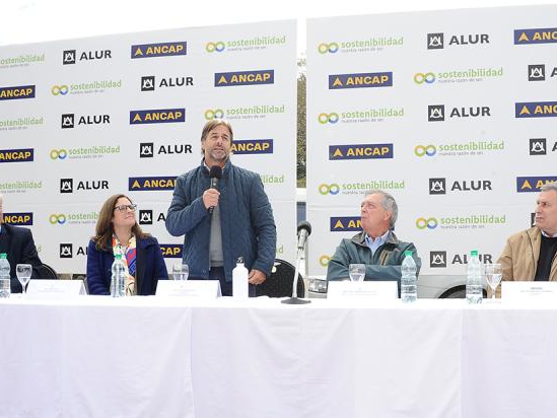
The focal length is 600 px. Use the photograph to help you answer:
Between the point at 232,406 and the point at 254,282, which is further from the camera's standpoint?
the point at 254,282

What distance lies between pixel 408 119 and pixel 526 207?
1.14 meters

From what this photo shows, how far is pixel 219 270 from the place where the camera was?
3343 mm

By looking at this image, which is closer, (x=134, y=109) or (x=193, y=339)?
(x=193, y=339)

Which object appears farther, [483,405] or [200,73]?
[200,73]

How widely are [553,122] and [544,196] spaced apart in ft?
5.91

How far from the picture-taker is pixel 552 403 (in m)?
2.09

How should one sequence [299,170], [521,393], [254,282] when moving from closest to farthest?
[521,393]
[254,282]
[299,170]

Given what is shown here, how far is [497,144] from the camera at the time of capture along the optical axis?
4.73m

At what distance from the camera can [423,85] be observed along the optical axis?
15.9ft

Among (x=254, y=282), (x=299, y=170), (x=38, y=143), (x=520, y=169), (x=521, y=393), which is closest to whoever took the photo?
(x=521, y=393)

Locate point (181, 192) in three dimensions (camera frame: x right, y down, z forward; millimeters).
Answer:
(-564, -97, 3496)

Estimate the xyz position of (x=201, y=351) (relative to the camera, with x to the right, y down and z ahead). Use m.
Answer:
(-0.30, 0.55, 2.34)

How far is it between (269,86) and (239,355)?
3.20 metres

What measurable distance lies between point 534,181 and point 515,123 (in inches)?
18.6

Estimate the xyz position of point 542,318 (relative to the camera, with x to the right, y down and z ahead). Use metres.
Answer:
(0.92, 0.38, 2.11)

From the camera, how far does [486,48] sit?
15.7 feet

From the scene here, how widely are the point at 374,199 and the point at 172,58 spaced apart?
288 centimetres

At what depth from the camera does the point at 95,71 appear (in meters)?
5.45

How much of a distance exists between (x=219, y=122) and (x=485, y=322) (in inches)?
72.3

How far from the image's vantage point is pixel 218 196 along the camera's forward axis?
3.07 m

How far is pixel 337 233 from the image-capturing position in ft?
16.0

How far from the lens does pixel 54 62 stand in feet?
18.2
